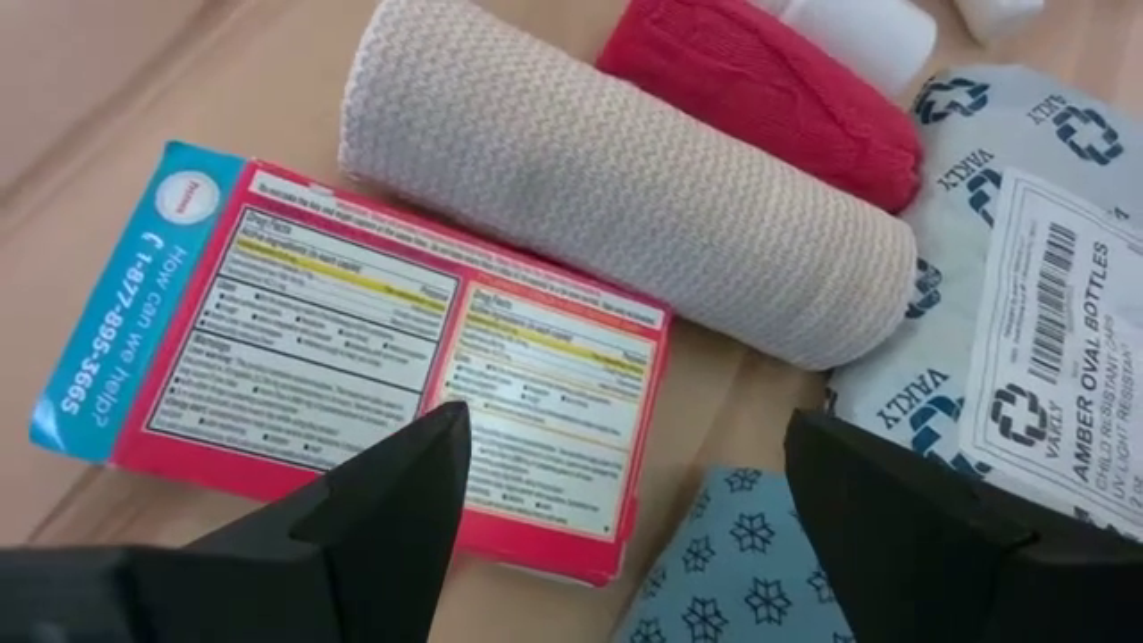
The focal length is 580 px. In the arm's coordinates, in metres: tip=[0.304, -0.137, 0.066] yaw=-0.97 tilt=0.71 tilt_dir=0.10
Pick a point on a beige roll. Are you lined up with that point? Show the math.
Beige roll: at (625, 181)
Where the gripper would land, going straight down: (552, 440)
Offset right in the image ≈ 0.009 m
Offset up in the image ≈ 0.061 m
Image right, in the arm's axes = (cos(yaw), sin(yaw)) = (cos(-0.97), sin(-0.97)) = (0.565, -0.825)
Image up, in the arm's axes = (-sin(yaw), cos(yaw)) = (0.825, 0.565)
Move = offset right · image right + offset up · image up = 0.009 · (0.565, -0.825) + 0.061 · (0.825, 0.565) = (0.055, 0.027) m
Target = tip + move = (0.304, -0.137) + (0.055, 0.027) = (0.359, -0.110) m
Distance to move = √(0.055² + 0.027²) = 0.061 m
Lined up (within 0.02 m)? 0.061 ≥ 0.02, so no
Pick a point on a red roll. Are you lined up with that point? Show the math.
Red roll: at (768, 81)
Where the gripper would land, going straight down: (552, 440)
Offset right in the image ≈ 0.065 m
Offset up in the image ≈ 0.113 m
Image right, in the arm's axes = (cos(yaw), sin(yaw)) = (cos(-0.97), sin(-0.97)) = (0.565, -0.825)
Image up, in the arm's axes = (-sin(yaw), cos(yaw)) = (0.825, 0.565)
Move = offset right · image right + offset up · image up = 0.065 · (0.565, -0.825) + 0.113 · (0.825, 0.565) = (0.130, 0.010) m
Target = tip + move = (0.304, -0.137) + (0.130, 0.010) = (0.434, -0.127) m
Distance to move = √(0.130² + 0.010²) = 0.130 m
Lined up (within 0.02 m)? 0.130 ≥ 0.02, so no
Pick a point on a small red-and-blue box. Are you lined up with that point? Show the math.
Small red-and-blue box: at (358, 349)
Where the gripper would land, going straight down: (552, 440)
Offset right in the image ≈ -0.049 m
Offset up in the image ≈ 0.020 m
Image right, in the arm's axes = (cos(yaw), sin(yaw)) = (cos(-0.97), sin(-0.97)) = (0.565, -0.825)
Image up, in the arm's axes = (-sin(yaw), cos(yaw)) = (0.825, 0.565)
Move = offset right · image right + offset up · image up = -0.049 · (0.565, -0.825) + 0.020 · (0.825, 0.565) = (-0.011, 0.052) m
Target = tip + move = (0.304, -0.137) + (-0.011, 0.052) = (0.293, -0.085) m
Distance to move = √((-0.011)² + 0.052²) = 0.053 m
Lined up (within 0.02 m)? 0.053 ≥ 0.02, so no
